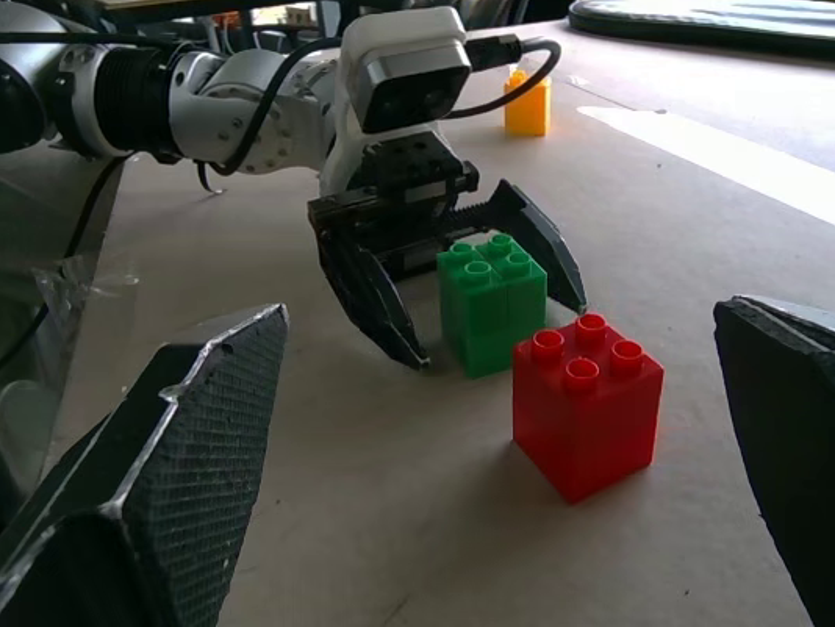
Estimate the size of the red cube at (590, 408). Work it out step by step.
Actual size ~ 4.6 cm
Edges: (551, 331), (625, 475)
Size in pixels = sqrt((625 - 551)**2 + (475 - 331)**2) = 162 px
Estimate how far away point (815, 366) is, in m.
0.07
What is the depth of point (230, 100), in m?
0.33
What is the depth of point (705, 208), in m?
0.32
